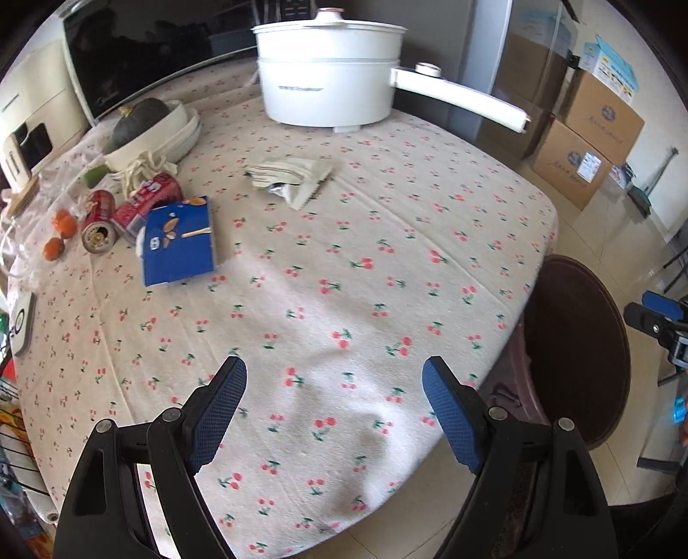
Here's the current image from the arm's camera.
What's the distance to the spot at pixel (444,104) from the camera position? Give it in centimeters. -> approx. 42.4 centimeters
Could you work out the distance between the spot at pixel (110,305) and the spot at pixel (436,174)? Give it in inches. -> approx. 15.8 inches
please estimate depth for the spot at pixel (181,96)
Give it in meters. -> approx. 0.324 meters
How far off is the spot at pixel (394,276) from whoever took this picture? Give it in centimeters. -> approx. 20.8 centimeters
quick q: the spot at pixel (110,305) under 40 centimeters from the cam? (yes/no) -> yes
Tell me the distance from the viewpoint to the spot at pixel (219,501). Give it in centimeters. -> approx. 12.5 centimeters
